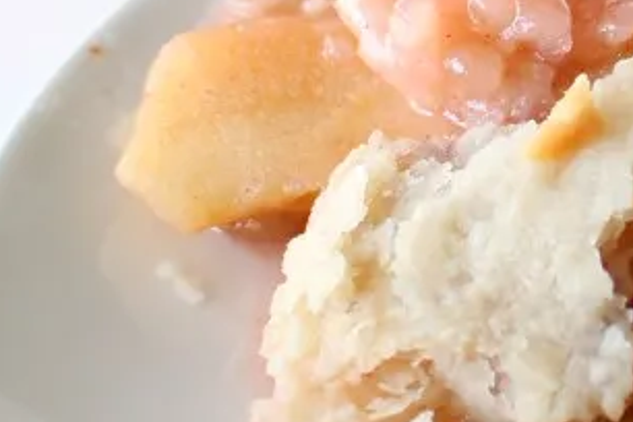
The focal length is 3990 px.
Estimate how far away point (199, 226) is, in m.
0.43
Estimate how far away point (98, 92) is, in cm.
44.9
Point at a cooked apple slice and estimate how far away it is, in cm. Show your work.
Pixel: (255, 118)
Edges: (118, 170), (375, 77)
Size in pixels = √((375 − 118)² + (170 − 77)²) = 273 px
Actual size ≈ 2.9 cm
Depth = focal length × actual size / size in pixels = 3990 × 2.9 / 273 = 42.4 cm
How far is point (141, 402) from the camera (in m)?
0.42
